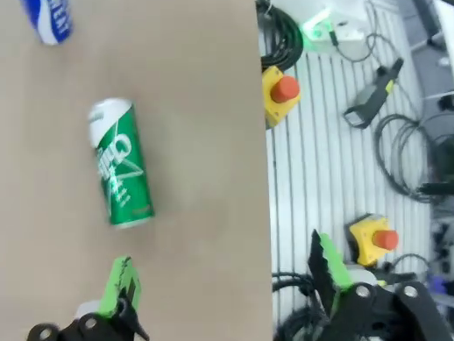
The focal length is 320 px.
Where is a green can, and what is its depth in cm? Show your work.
Location: (122, 177)
Edges: (107, 99), (131, 225)
Span in the image = sqrt((131 - 107)^2 + (225 - 99)^2) = 128 px
Real span ≈ 13.5 cm
Distance = focal length * real span / span in the image = 320 * 13.5 / 128 = 33.8 cm
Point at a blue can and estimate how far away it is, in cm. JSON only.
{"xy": [46, 0], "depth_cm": 26.4}
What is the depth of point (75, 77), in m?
0.36
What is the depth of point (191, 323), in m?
0.37
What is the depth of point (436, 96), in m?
0.64
